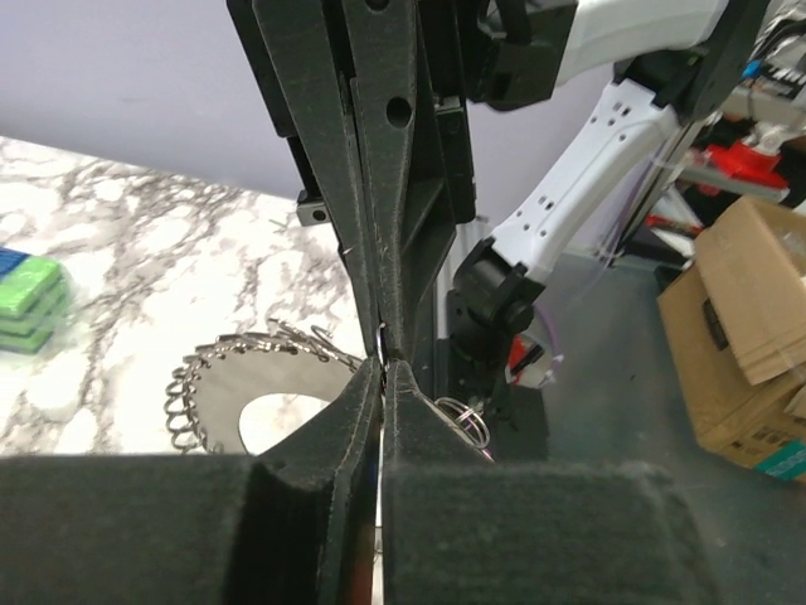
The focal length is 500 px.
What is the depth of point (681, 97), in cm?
41.2
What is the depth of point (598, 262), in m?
0.829
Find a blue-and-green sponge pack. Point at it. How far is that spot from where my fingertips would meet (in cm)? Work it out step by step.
Where the fingertips would meet: at (385, 370), depth ≈ 14.9 cm
Blue-and-green sponge pack: at (34, 289), depth ≈ 45.1 cm
Forward = object depth − fingertip depth = 45.1 − 14.9 = 30.2 cm
Right of the fingertips ≈ -33.7 cm
Down from the fingertips ≈ -3.7 cm
Total distance = √(forward² + right² + down²) = √(30.2² + (-33.7)² + (-3.7)²) = 45.4 cm
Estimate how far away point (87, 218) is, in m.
0.624
